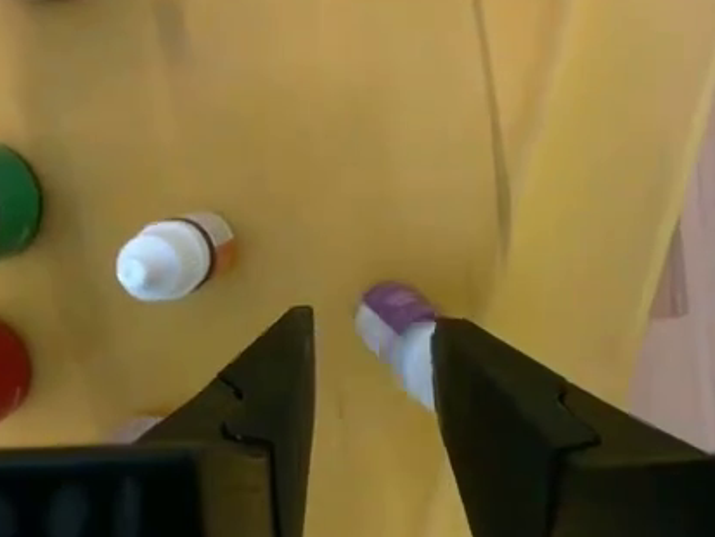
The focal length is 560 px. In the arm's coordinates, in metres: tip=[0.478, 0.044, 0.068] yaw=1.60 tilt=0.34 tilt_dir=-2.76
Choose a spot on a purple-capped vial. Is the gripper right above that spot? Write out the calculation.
Purple-capped vial: at (397, 333)
Going straight down, the gripper lands at: (385, 304)
Error right in the image ~ 0.003 m
Error up in the image ~ -0.006 m
Image right, in the arm's axes = (cos(yaw), sin(yaw)) = (cos(1.60), sin(1.60)) = (-0.029, 1.000)
Image up, in the arm's axes = (-sin(yaw), cos(yaw)) = (-1.000, -0.029)
Move = error right * image right + error up * image up = 0.003 * (-0.029, 1.000) + (-0.006) * (-1.000, -0.029) = (0.006, 0.003) m
New position = tip + move = (0.478, 0.044) + (0.006, 0.003) = (0.484, 0.047) m
Distance to move = sqrt(0.006**2 + 0.003**2) = 0.007 m
Lined up (within 0.02 m)? 0.007 < 0.02, so yes
